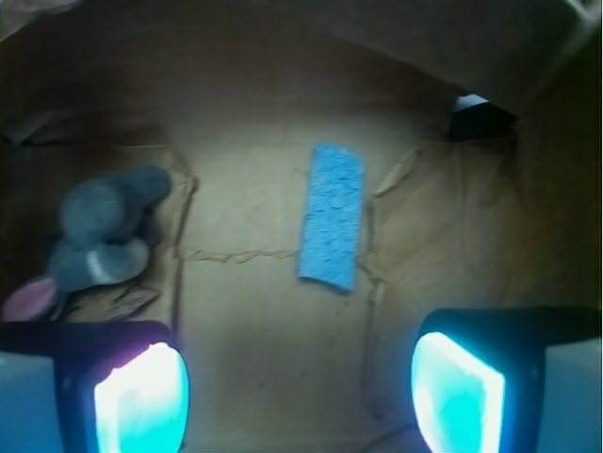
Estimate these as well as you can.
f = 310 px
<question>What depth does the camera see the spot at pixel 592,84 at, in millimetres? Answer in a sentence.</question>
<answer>From where the picture was taken, the spot at pixel 592,84 is about 65 millimetres away.</answer>
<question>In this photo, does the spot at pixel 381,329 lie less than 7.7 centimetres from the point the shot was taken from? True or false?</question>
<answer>False.</answer>
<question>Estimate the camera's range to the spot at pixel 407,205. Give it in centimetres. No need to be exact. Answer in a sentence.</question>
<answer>The spot at pixel 407,205 lies at roughly 15 centimetres from the camera.</answer>
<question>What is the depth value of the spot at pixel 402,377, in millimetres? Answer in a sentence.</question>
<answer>Seen from the camera, the spot at pixel 402,377 lies at a depth of 149 millimetres.</answer>
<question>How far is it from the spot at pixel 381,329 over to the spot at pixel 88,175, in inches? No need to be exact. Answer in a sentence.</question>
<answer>Measured in 3D, the distance from the spot at pixel 381,329 to the spot at pixel 88,175 is 7 inches.</answer>
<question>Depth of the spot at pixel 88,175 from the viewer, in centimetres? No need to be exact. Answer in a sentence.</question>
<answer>Seen from the camera, the spot at pixel 88,175 lies at a depth of 16 centimetres.</answer>
